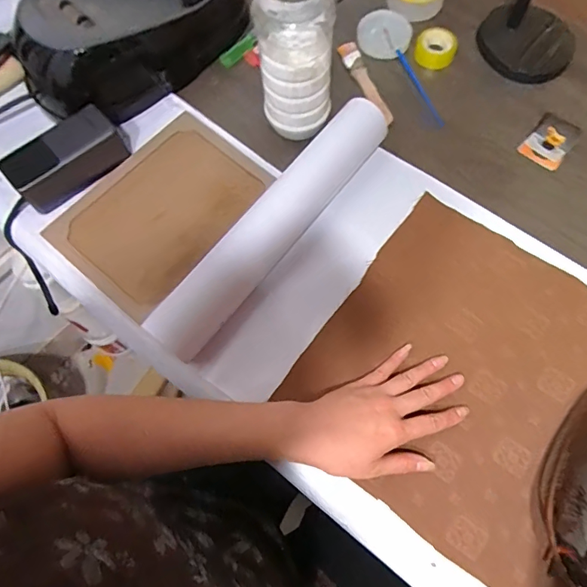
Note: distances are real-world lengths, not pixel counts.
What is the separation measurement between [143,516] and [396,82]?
1.910 ft

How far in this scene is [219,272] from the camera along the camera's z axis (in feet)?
1.551

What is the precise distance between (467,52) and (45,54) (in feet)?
1.695

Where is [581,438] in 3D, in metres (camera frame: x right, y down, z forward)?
(0.266, 0.134, 0.391)

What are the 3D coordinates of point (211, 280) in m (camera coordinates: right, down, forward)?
(-0.083, -0.011, 0.469)

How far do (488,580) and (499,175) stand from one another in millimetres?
446

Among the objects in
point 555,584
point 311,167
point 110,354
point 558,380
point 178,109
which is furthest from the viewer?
point 110,354

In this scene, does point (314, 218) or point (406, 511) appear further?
point (314, 218)

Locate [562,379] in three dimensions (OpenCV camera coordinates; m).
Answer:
(0.279, 0.090, 0.446)

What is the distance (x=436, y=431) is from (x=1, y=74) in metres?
0.656

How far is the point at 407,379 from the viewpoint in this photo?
17.39 inches

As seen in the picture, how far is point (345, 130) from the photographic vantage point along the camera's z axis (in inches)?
20.86

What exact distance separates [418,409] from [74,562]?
1.007 ft

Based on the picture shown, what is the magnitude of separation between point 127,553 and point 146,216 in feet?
1.231

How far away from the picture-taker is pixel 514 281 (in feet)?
1.602

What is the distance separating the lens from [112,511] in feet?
0.952

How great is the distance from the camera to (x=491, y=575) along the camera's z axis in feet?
1.239

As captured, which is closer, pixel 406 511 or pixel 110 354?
pixel 406 511

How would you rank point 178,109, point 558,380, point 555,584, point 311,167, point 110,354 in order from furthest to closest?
1. point 110,354
2. point 178,109
3. point 311,167
4. point 558,380
5. point 555,584

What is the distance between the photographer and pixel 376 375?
449 millimetres

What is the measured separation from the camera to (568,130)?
56.3cm

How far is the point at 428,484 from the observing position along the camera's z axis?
16.16 inches

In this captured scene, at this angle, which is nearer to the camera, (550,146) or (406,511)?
(406,511)
